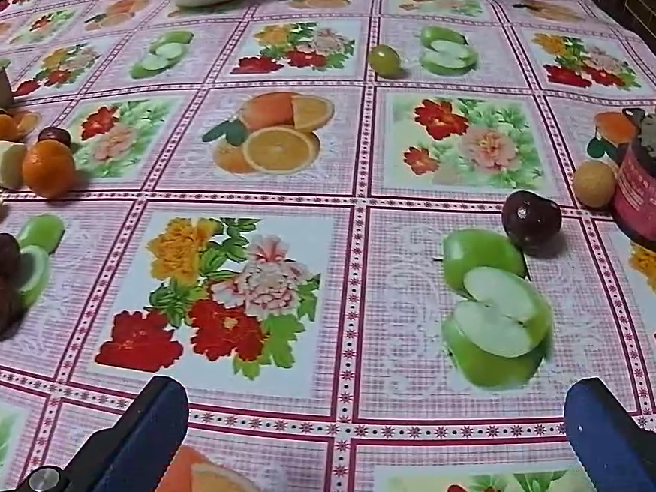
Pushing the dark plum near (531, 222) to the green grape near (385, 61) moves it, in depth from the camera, farther
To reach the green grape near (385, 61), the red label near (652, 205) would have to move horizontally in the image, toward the left.
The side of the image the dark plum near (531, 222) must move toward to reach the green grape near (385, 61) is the left.
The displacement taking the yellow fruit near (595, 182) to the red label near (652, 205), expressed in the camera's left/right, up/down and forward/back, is 21 millimeters right, 14 millimeters down and 24 millimeters back.
